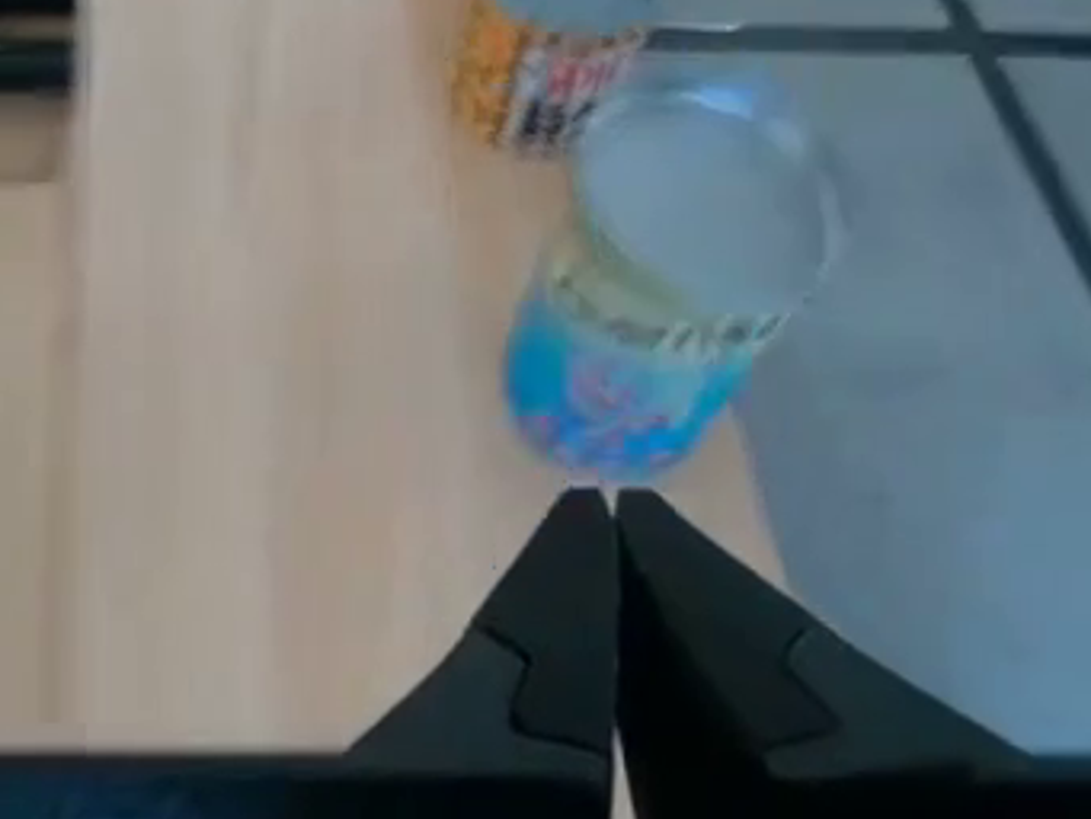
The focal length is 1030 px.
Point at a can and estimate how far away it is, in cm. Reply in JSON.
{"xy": [564, 7], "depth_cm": 32.1}
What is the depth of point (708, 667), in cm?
6.8
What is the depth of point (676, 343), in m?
0.237
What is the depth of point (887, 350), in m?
1.629
